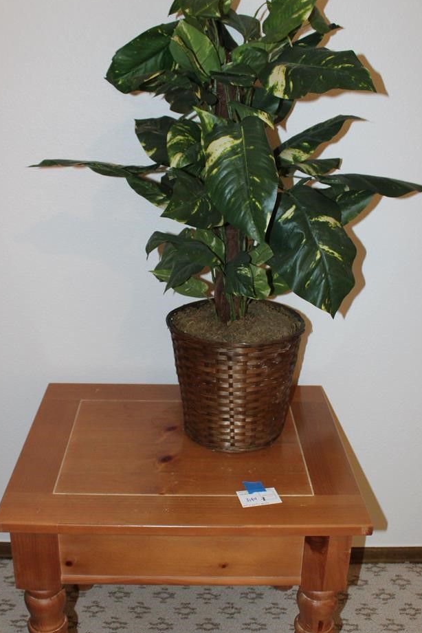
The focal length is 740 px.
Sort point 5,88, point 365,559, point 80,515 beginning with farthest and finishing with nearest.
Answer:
point 365,559 > point 5,88 > point 80,515

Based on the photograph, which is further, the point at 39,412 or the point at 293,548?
the point at 39,412

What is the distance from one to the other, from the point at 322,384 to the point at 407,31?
0.81 m

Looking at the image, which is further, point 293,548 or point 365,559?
point 365,559

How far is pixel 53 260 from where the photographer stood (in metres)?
1.69

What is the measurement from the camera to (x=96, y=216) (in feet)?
5.44

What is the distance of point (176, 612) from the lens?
1733 mm

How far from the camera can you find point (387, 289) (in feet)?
5.67

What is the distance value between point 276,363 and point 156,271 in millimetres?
283

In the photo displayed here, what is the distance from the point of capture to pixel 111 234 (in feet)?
5.49

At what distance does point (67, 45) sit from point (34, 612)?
44.1 inches

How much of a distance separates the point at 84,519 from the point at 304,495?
1.27 ft

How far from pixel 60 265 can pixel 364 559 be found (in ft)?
3.55

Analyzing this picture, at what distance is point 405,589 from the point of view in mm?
1828

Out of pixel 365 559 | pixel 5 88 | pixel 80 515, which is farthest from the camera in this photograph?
pixel 365 559

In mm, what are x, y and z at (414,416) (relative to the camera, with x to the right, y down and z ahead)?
(504, 249, 1830)

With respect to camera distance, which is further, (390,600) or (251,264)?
(390,600)

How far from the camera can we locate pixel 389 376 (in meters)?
1.80

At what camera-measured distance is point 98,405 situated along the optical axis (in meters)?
1.61

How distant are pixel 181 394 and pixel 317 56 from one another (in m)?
0.68

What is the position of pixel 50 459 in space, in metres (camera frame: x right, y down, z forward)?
(-0.31, 0.27, 1.41)

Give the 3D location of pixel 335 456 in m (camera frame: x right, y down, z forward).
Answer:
(0.24, 0.27, 1.43)

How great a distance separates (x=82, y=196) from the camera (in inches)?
64.7
